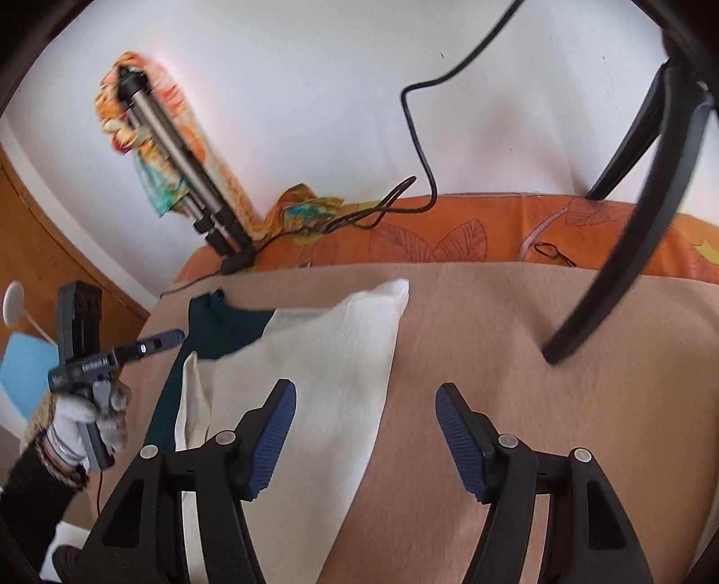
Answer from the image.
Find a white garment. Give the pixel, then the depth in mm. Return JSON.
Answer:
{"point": [314, 359], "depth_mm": 166}
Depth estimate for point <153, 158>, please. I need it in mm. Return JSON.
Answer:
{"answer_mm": 203}
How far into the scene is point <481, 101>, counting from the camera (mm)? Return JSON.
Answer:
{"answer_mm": 139}
